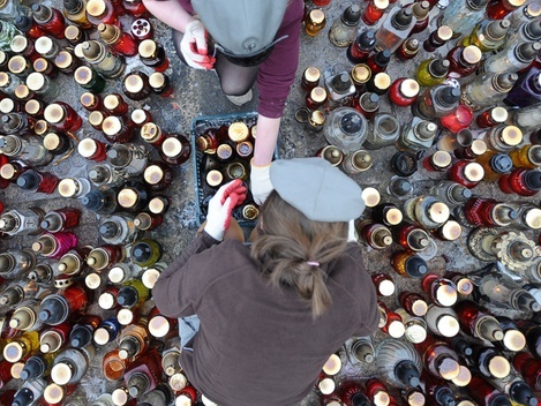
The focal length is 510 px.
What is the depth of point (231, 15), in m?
1.102
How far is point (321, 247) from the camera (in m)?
1.117
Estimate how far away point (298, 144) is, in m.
2.051
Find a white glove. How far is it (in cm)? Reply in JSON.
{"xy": [224, 208], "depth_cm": 145.4}
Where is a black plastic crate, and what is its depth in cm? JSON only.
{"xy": [201, 158], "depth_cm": 189.5}
